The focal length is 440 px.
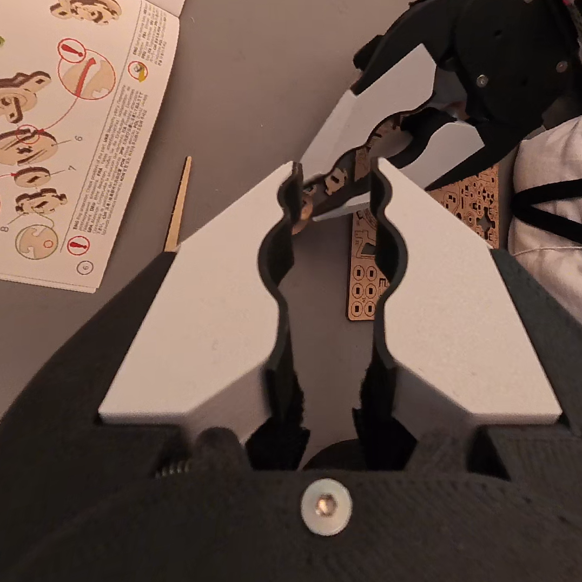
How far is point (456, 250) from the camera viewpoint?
9.1 centimetres

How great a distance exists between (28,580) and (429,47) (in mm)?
215

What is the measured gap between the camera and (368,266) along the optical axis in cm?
30.4

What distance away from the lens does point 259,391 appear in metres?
0.08

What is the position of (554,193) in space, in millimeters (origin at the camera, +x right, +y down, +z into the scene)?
(237, -88, 356)

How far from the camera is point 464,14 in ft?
0.56

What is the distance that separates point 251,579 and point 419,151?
0.21m

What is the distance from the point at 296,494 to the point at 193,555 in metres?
0.01

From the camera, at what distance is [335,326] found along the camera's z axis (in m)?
0.29

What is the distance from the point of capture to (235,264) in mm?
94

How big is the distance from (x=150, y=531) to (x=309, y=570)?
1.8 centimetres

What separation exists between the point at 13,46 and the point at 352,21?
0.21 meters

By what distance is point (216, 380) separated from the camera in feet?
0.24

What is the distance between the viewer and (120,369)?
0.255 ft

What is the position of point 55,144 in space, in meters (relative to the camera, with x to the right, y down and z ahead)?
(-0.100, -0.065, 0.191)

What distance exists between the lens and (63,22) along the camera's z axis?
0.593ft

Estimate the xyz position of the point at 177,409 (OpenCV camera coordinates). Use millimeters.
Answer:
(-16, 16, 72)
